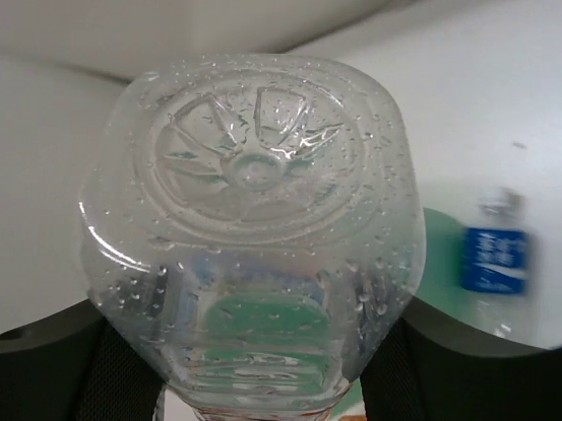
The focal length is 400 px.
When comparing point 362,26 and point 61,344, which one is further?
point 362,26

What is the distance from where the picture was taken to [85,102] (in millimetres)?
865

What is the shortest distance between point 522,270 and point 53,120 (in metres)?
0.869

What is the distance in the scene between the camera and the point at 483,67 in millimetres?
482

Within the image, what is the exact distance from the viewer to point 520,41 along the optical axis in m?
0.454

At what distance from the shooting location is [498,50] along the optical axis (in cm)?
47.1

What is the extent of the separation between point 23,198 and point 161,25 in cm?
43.8

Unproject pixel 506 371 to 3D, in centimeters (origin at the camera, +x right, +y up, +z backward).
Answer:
(2.6, -1.9, -4.5)

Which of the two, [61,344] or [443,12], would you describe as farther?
[443,12]

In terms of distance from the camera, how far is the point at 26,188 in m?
0.789

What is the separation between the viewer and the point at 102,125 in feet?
2.926

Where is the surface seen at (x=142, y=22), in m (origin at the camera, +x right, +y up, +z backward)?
(-0.230, 0.312, -0.659)

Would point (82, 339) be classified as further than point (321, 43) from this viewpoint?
No

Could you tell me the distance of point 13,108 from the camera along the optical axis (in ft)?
2.532

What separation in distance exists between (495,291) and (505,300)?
0.058 m

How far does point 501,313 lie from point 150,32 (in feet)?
2.262

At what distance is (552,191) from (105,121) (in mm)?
854

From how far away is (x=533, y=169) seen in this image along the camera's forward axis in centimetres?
43.8

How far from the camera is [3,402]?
5.7 centimetres

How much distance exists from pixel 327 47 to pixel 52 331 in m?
0.669

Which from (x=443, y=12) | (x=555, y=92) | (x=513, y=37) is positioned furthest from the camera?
(x=443, y=12)

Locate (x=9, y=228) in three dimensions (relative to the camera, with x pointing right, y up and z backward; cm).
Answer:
(-52.9, -3.6, -76.9)

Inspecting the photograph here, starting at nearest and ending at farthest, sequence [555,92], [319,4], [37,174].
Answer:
[555,92] → [319,4] → [37,174]
